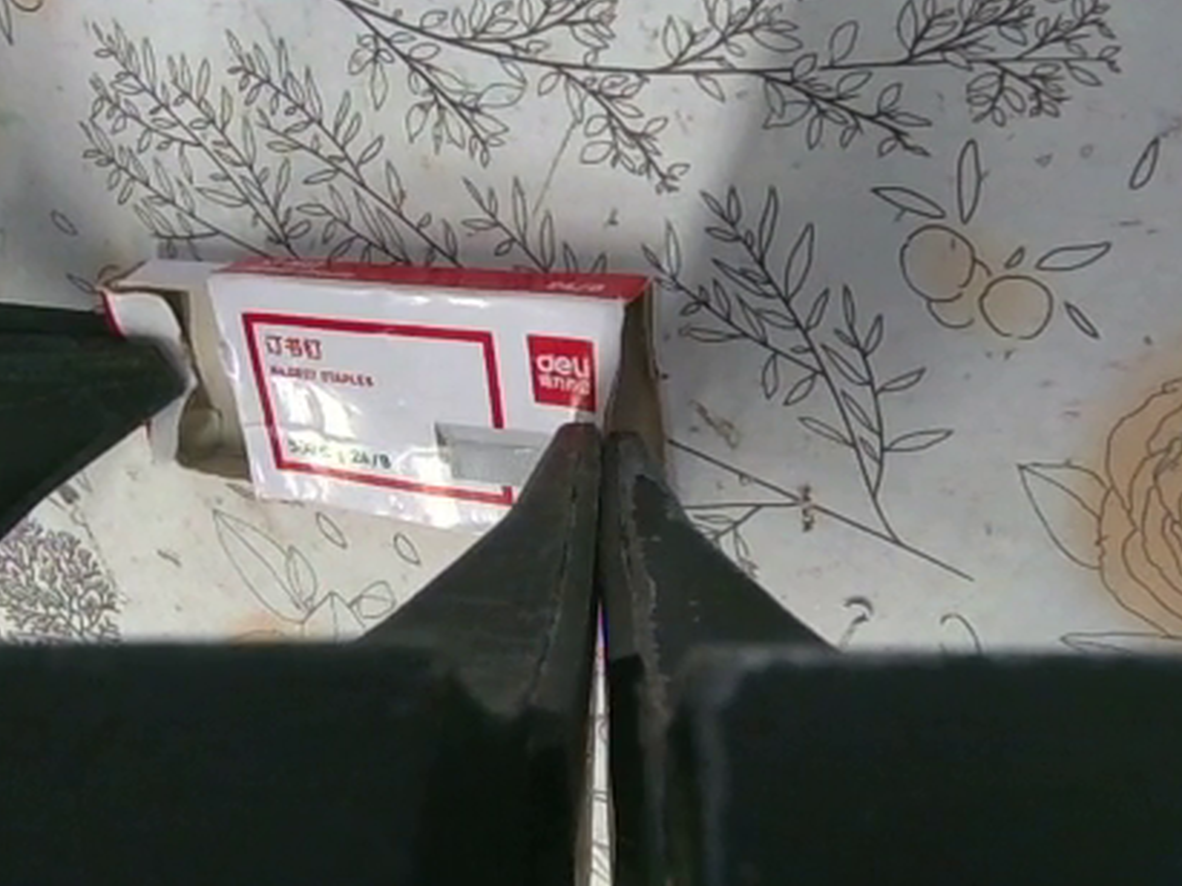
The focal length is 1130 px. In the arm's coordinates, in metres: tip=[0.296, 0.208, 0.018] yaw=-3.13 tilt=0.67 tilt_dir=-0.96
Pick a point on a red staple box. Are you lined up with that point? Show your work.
Red staple box: pixel (412, 384)
Where the gripper would land, going straight down: (642, 416)
Error right in the picture ≈ -0.029 m
Error up in the picture ≈ 0.005 m
Picture right, in the arm's axes = (cos(yaw), sin(yaw)) = (cos(-3.13), sin(-3.13)) = (-1.000, -0.012)
Picture up, in the arm's axes = (-sin(yaw), cos(yaw)) = (0.012, -1.000)
Move = error right × picture right + error up × picture up = -0.029 × (-1.000, -0.012) + 0.005 × (0.012, -1.000) = (0.029, -0.005) m
New position = tip + move = (0.296, 0.208) + (0.029, -0.005) = (0.325, 0.203) m
Distance to move = √(0.029² + (-0.005)²) = 0.029 m
Lined up (within 0.02 m)? 0.029 ≥ 0.02, so no
